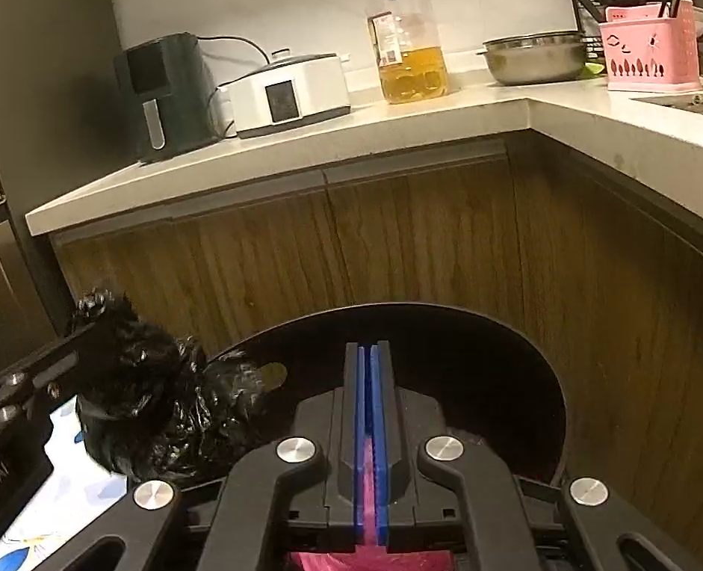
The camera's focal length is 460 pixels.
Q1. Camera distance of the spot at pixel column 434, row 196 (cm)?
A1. about 72.3 cm

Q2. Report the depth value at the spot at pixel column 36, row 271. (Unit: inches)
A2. about 32.2 in

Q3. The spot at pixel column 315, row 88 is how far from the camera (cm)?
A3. about 90.9 cm

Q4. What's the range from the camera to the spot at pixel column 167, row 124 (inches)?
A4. about 39.0 in

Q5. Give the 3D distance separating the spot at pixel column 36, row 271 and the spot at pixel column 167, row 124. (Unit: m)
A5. about 0.460 m

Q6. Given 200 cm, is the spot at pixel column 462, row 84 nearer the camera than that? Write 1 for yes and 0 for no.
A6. 1

